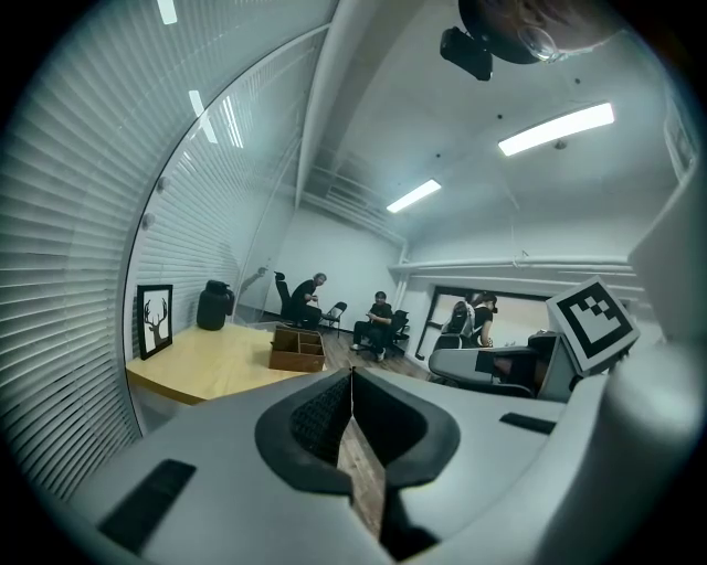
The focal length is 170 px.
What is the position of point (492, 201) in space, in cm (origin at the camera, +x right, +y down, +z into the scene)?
(243.6, -145.4, 224.4)

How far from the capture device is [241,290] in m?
1.33

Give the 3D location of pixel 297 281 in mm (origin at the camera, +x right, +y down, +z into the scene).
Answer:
(-1139, -48, 3367)

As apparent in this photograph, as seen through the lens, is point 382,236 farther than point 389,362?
Yes

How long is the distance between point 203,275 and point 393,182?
10.689 feet

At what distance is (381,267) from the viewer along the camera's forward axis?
4081 millimetres

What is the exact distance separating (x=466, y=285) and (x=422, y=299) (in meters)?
1.04

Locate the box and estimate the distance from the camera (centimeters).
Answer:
(299,349), 60.5 centimeters

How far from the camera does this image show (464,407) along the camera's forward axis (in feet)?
0.17

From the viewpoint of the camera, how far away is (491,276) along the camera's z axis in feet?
7.22

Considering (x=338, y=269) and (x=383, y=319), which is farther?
(x=338, y=269)

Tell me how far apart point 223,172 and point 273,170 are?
71.6cm

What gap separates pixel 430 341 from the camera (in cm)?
325.5

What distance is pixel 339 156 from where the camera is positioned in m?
2.55

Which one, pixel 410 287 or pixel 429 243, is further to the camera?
pixel 410 287

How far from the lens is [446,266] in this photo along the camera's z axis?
8.748 feet

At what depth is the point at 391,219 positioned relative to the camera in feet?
12.34

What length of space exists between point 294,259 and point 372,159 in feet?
7.92
